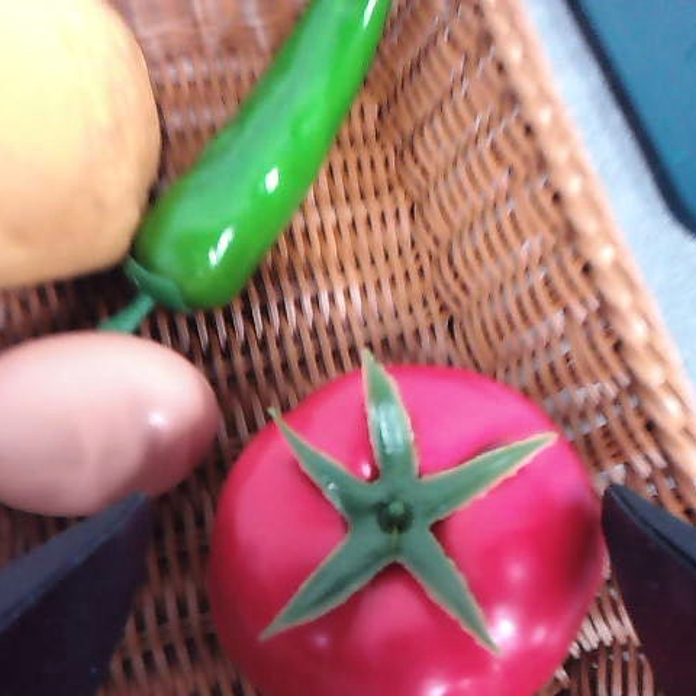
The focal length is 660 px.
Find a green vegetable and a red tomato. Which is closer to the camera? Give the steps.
Green vegetable: at (209, 231), depth ≈ 17.8 cm
Red tomato: at (524, 544), depth ≈ 12.1 cm
Depths: 12.1 < 17.8
Closer to the camera: red tomato
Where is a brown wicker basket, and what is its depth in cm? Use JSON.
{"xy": [453, 239], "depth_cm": 20.7}
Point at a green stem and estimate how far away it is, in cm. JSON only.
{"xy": [128, 319], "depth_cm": 17.9}
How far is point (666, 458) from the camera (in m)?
0.151
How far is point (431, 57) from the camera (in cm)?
20.8
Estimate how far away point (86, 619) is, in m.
0.101
